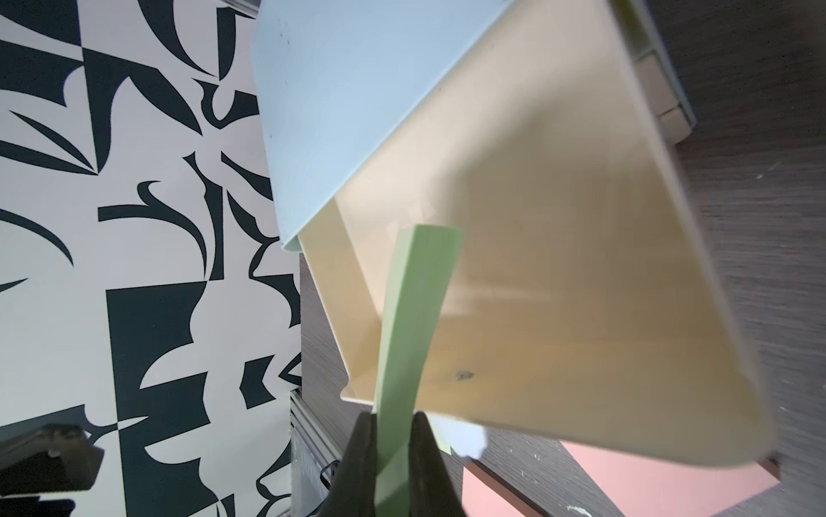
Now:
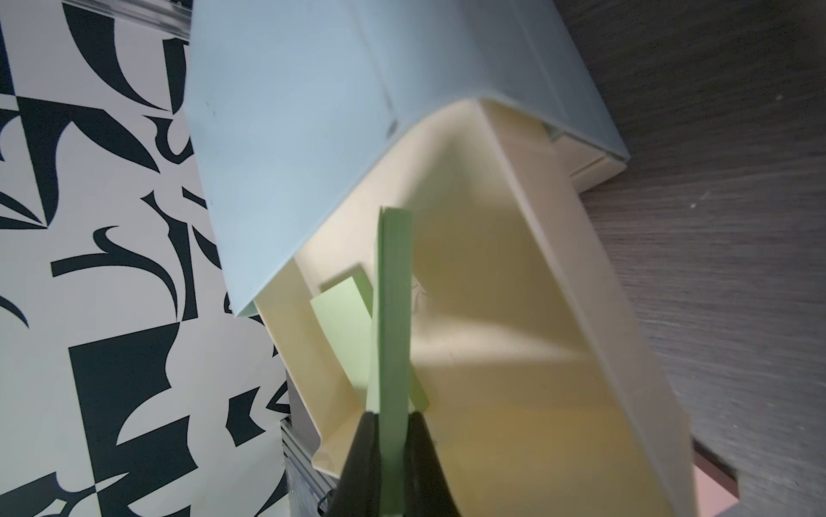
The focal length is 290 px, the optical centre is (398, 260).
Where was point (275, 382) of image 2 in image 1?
[289, 352]
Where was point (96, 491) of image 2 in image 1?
[117, 429]
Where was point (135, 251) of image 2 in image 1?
[173, 208]
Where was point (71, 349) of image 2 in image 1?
[108, 292]
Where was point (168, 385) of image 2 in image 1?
[191, 340]
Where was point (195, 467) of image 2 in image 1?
[208, 422]
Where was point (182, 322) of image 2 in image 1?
[209, 281]
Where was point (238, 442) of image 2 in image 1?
[249, 405]
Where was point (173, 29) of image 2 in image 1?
[228, 0]
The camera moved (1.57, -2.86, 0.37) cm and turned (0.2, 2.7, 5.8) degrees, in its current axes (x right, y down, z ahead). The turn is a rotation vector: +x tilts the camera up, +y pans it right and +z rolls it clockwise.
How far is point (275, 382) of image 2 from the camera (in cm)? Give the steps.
Same point in image 1: (289, 352)
Lens distortion: small, but non-square pixels can throw off triangulation
Depth by eye ≈ 64.0 cm
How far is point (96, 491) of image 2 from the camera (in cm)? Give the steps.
Same point in image 1: (117, 429)
Lens distortion: small, but non-square pixels can throw off triangulation
Depth by eye ≈ 45.4 cm
